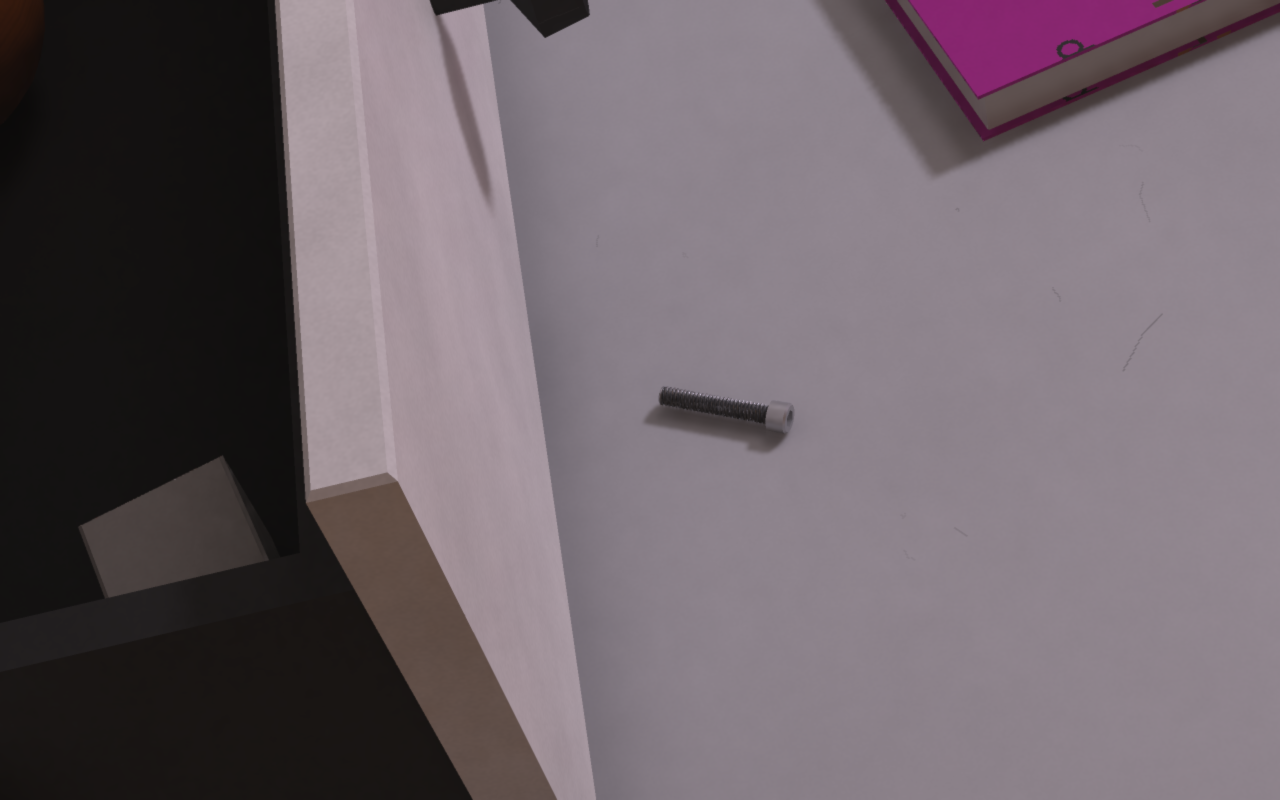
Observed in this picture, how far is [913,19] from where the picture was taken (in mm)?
522

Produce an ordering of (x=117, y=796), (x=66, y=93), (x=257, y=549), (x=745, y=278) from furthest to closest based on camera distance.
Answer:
(x=66, y=93) → (x=745, y=278) → (x=257, y=549) → (x=117, y=796)

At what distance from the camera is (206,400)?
0.48 meters

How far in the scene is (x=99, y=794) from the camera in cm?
34.9

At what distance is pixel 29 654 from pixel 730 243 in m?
0.22

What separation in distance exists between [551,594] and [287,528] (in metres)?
0.07

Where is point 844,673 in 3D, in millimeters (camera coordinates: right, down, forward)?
(37, 50, 432)

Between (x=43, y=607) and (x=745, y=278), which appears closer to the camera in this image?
(x=43, y=607)

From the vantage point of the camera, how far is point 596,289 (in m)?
0.50

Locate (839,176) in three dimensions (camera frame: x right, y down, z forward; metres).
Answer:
(0.043, -0.048, 0.503)

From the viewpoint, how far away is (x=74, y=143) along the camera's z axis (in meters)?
0.53

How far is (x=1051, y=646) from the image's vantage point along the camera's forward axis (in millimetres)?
426

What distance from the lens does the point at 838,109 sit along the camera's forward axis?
0.52 m

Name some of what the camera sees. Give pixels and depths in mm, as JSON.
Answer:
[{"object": "bolt", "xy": [731, 408], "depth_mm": 467}]

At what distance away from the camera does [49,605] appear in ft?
1.50

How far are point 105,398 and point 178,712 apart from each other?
16.4cm

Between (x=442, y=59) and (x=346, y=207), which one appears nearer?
(x=346, y=207)

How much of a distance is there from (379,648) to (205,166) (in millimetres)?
218
